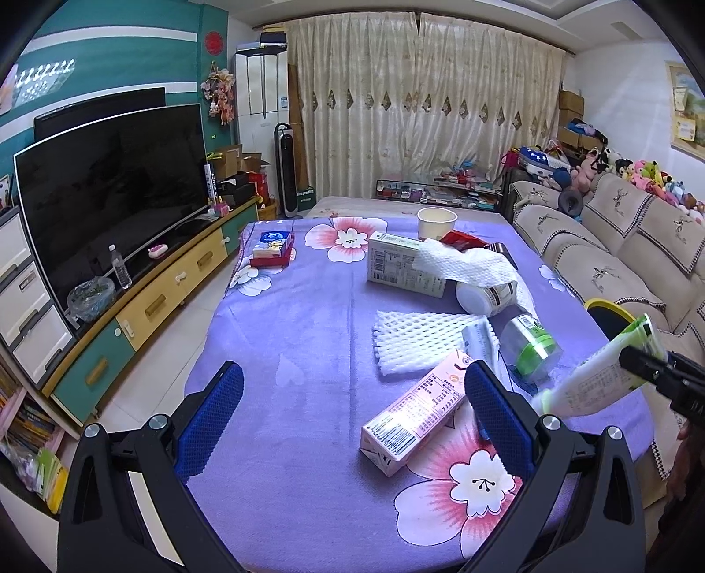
> depth of the pink carton at pixel (414,414)
In inches, please.
7.4
> the spot at pixel (424,260) or the spot at pixel (437,184) nearer to camera
spot at pixel (424,260)
> From the spot at pixel (254,230), how far is the pink carton at pixel (414,414)? In inches, please.
19.0
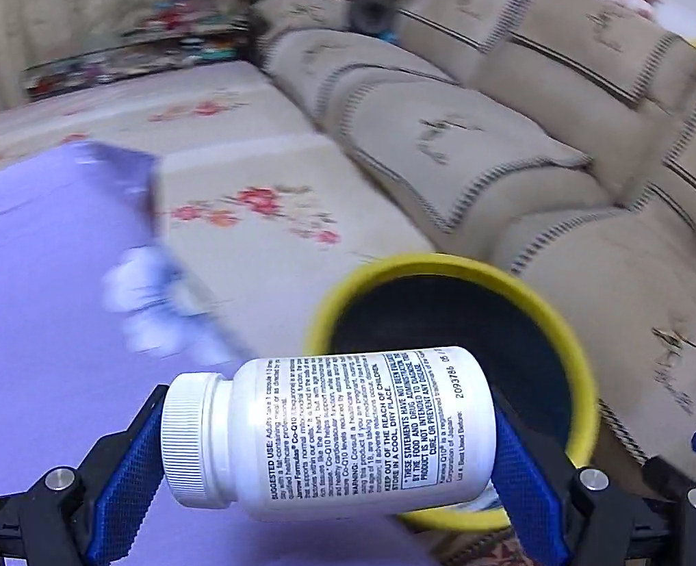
> depth of the spot at pixel (250,45)
In inches, please.
78.1
> the spot at pixel (545,37) or the white pill bottle at pixel (332,433) nearer to camera
white pill bottle at pixel (332,433)
> From the yellow-rimmed bin at pixel (588,382), how far is the white pill bottle at pixel (332,433)? In inches, please.
11.5
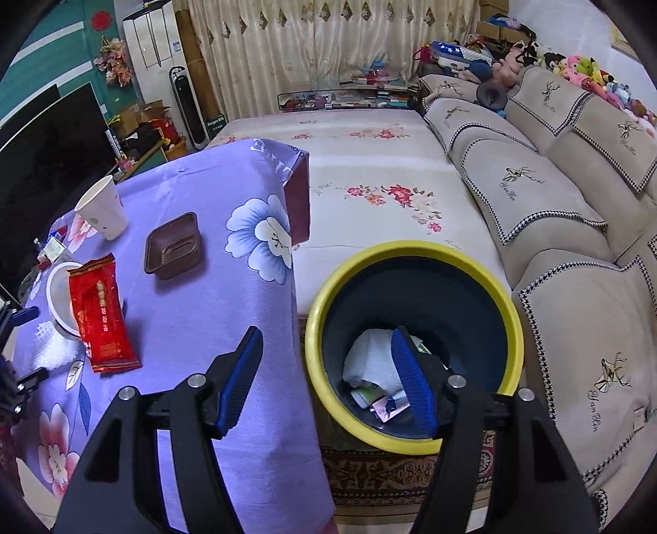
> depth of the yellow-rimmed bin at pixel (410,246)
In inches, please.
11.2
> the brown plastic tray at pixel (173,246) or the spot at pixel (371,275) nearer to camera
brown plastic tray at pixel (173,246)
> From the yellow-rimmed bin at pixel (410,246), how far is the beige sofa at pixel (533,185)? In inches, please.
31.2
